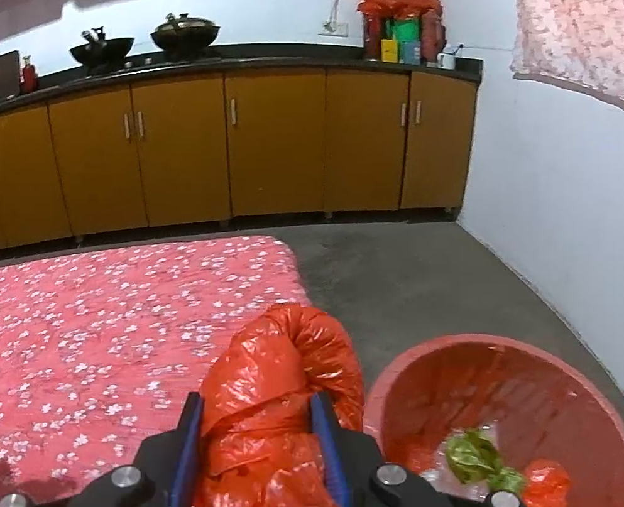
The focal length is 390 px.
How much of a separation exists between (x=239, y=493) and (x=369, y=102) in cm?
167.9

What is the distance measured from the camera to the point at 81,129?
135.2cm

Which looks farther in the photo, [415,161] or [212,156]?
[415,161]

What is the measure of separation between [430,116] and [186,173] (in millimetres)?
1108

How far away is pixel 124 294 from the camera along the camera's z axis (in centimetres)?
40.6

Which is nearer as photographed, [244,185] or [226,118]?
[226,118]

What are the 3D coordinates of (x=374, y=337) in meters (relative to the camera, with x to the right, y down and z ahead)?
(0.188, 0.246, 1.125)

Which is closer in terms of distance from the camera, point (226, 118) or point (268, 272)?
point (268, 272)

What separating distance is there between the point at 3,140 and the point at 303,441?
185.3cm

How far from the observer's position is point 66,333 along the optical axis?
33.9 centimetres

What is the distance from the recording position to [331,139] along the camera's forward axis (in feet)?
5.32

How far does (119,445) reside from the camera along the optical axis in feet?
0.75

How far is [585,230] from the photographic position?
1.10 m

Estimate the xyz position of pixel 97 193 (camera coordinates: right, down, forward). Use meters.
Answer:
(-0.918, -0.292, 1.493)

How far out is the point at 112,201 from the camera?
1527 mm

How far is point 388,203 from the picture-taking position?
1.82m

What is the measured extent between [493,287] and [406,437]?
123.0cm

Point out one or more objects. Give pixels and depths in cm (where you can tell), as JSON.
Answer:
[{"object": "orange bag", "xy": [281, 434], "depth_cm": 9.3}, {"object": "red basket", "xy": [595, 403]}, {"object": "floral cloth", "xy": [73, 352], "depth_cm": 31.4}]
